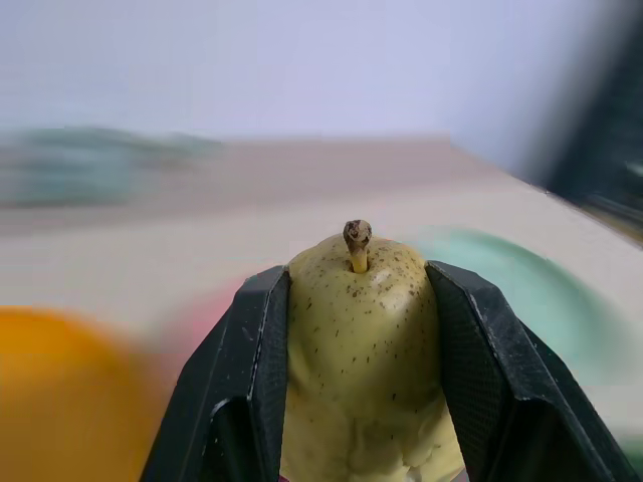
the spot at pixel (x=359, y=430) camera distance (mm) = 83
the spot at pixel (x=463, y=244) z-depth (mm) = 460
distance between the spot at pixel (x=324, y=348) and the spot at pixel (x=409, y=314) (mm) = 19
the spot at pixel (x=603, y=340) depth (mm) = 388
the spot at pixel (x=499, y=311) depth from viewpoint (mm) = 72
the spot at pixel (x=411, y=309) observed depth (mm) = 85
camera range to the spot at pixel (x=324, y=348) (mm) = 83
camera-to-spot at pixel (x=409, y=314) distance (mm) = 84
